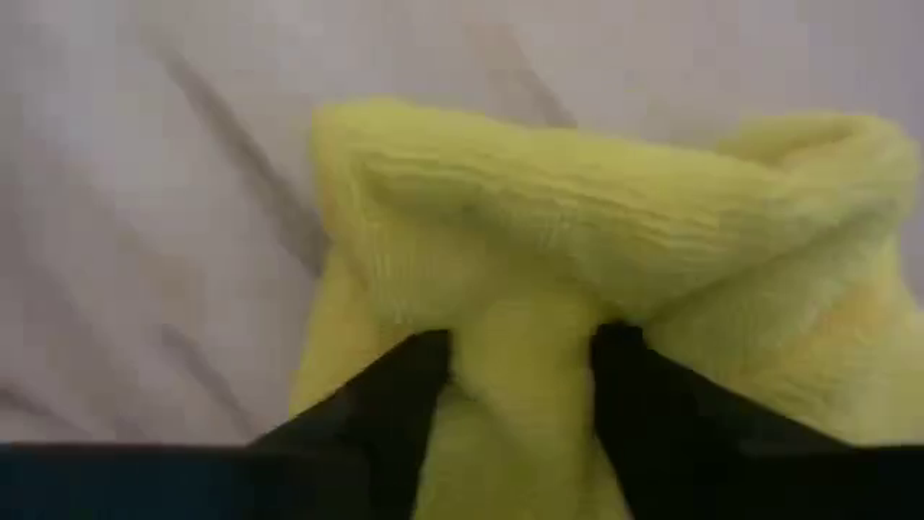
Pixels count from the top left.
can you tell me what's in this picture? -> a blurry close-up of a crumpled yellow cloth on a pale, streaky surface, with two dark gripper fingers reaching in from the bottom.
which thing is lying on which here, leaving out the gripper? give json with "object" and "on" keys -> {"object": "yellow cloth", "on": "pale surface with greyish streaks"}
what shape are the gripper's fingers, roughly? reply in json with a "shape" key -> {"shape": "tapered, narrowing toward the tips"}
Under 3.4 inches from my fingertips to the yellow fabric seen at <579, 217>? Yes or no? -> yes
